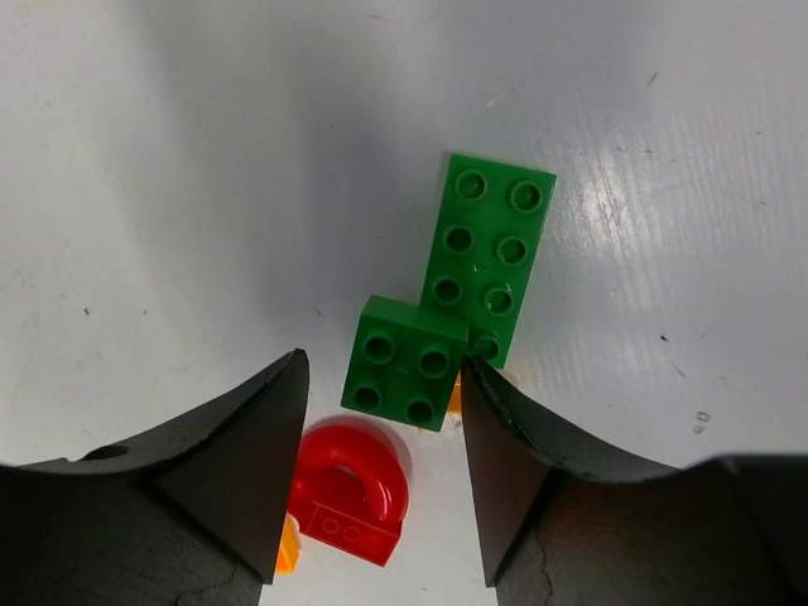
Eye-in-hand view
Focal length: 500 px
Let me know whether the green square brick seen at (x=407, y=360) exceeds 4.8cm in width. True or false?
false
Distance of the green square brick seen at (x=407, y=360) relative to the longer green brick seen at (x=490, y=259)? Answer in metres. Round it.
0.04
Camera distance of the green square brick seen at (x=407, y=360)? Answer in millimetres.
148
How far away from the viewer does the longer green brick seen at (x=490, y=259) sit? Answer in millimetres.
153
